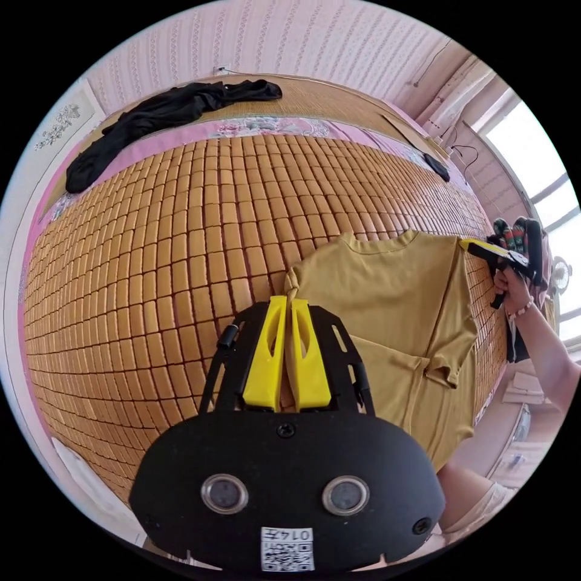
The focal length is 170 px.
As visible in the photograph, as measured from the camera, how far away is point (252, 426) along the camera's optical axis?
4.6 centimetres

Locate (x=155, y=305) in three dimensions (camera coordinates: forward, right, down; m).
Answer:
(0.173, -0.172, 0.011)

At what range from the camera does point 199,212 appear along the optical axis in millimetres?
206

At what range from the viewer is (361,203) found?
0.27 m

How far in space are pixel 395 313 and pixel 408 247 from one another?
135 millimetres

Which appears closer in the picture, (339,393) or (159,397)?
(339,393)

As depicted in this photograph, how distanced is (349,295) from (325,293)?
0.04m

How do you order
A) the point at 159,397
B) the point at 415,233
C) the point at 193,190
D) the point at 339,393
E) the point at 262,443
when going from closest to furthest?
the point at 262,443 → the point at 339,393 → the point at 159,397 → the point at 193,190 → the point at 415,233

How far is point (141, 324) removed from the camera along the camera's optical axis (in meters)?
0.17

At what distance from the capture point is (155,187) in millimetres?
202

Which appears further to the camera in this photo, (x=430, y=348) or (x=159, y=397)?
(x=430, y=348)

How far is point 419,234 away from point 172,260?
43.7cm

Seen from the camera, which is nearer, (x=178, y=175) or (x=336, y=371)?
(x=336, y=371)

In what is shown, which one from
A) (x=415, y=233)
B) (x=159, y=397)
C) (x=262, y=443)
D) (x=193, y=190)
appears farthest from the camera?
(x=415, y=233)

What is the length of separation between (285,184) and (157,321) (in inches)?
10.86

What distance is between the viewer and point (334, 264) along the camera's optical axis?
0.760ft

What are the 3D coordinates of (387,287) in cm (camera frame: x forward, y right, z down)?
(24.1, 14.7, -1.3)

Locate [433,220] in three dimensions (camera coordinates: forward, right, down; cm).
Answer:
(32.2, 35.9, -19.3)

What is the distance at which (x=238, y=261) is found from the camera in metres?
0.20

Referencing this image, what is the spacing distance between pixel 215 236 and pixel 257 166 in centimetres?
16.3

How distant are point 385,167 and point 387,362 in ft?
1.52

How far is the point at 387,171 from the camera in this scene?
32.7 centimetres

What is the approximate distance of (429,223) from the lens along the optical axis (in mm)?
314
